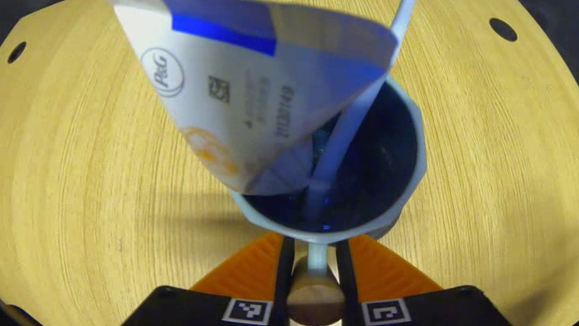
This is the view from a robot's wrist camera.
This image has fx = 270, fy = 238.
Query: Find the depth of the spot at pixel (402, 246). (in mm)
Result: 238 millimetres.
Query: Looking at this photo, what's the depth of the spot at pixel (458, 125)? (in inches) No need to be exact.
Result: 11 inches.
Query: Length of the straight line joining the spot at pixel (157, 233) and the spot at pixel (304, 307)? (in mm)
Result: 217 millimetres.
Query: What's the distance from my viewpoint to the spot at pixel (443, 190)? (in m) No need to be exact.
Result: 0.25 metres.
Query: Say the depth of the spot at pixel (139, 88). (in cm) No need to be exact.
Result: 30 centimetres.
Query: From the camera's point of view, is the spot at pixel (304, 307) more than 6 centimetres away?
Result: Yep.
